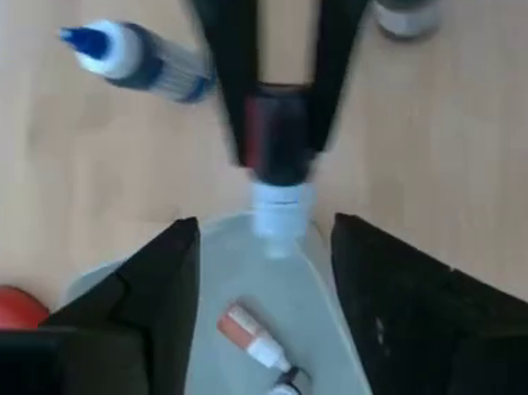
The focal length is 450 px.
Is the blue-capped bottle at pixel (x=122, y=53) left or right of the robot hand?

Left.

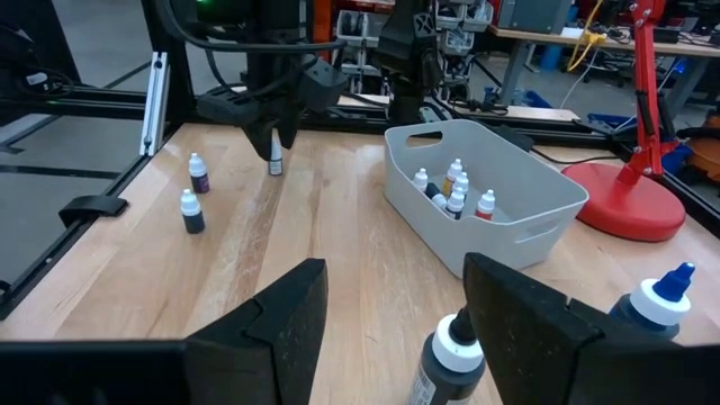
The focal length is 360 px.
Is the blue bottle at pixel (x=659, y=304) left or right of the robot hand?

Right.

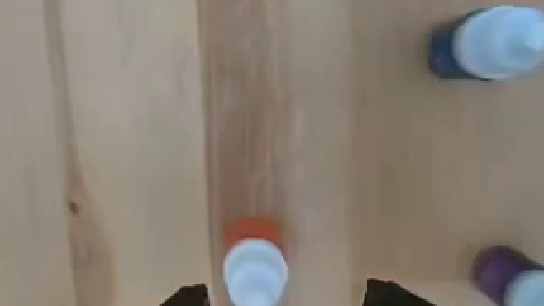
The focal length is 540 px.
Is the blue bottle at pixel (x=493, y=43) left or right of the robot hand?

Right.

